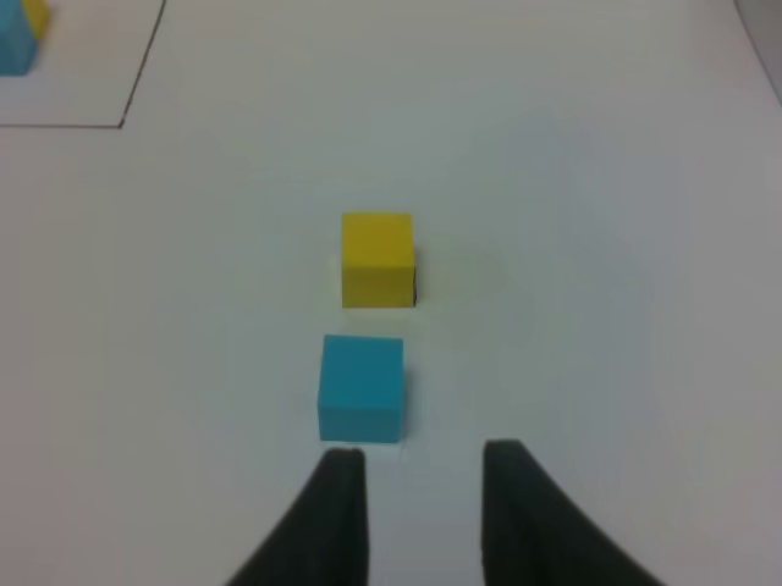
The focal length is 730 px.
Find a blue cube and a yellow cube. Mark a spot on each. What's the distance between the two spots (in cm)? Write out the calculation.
Blue cube: at (362, 388), depth ≈ 36.0 cm
Yellow cube: at (378, 260), depth ≈ 40.6 cm
Offset across the image ≈ 6.6 cm
Depth offset = 40.6 − 36.0 = 4.6 cm
Straight-line distance = √(offset across the image² + depth offset²) = √(6.6² + 4.6²) = 8.0 cm
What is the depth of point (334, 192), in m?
0.492
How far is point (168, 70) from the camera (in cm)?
55.9
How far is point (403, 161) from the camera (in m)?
0.512
